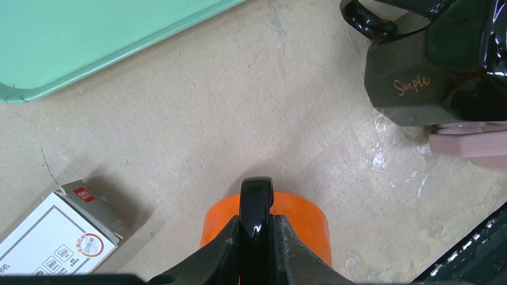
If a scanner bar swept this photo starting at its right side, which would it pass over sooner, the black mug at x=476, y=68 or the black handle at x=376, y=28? the black mug
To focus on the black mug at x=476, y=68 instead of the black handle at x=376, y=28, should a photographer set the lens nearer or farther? nearer
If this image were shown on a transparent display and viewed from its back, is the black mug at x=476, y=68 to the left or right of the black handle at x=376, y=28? left
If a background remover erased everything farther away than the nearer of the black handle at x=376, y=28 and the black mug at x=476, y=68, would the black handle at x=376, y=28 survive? no
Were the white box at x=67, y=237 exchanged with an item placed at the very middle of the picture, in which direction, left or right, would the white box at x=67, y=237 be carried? right
